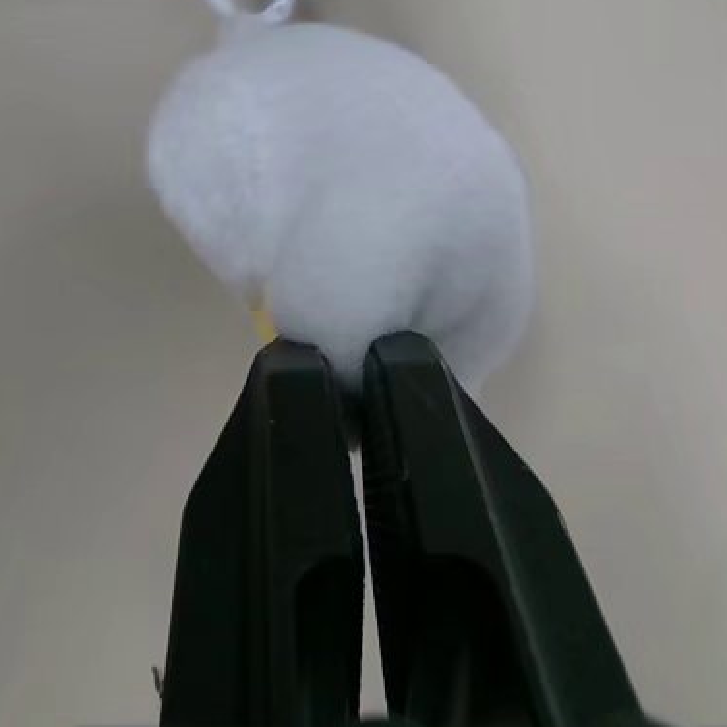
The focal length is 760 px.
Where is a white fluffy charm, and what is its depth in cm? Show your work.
Location: (325, 169)
Endpoints: (224, 281), (423, 60)
Size in pixels = √((423 - 224)² + (281 - 60)²) = 297 px
Actual size ≈ 3.9 cm
Depth = focal length · actual size / size in pixels = 760 · 3.9 / 297 = 10.0 cm
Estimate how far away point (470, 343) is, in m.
0.099
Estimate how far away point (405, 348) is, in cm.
8.0
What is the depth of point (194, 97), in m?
0.099
